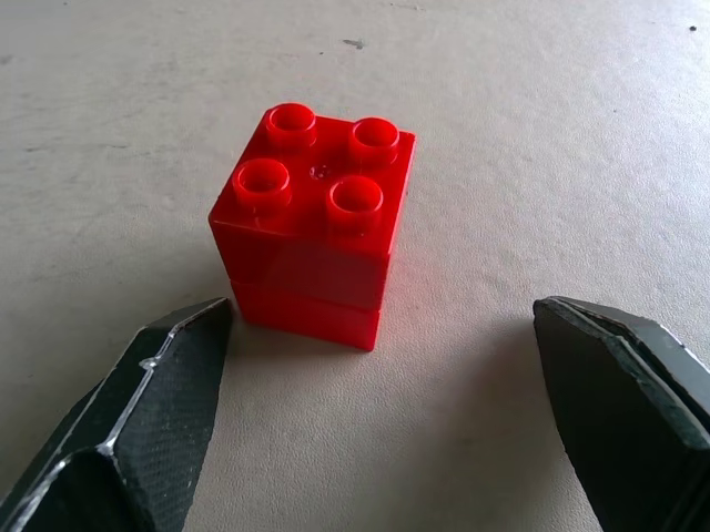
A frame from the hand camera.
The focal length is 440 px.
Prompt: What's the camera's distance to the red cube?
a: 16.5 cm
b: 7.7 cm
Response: b

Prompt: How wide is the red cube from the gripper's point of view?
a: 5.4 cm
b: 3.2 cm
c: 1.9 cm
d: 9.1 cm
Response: b

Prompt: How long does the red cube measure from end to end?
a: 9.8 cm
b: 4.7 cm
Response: b

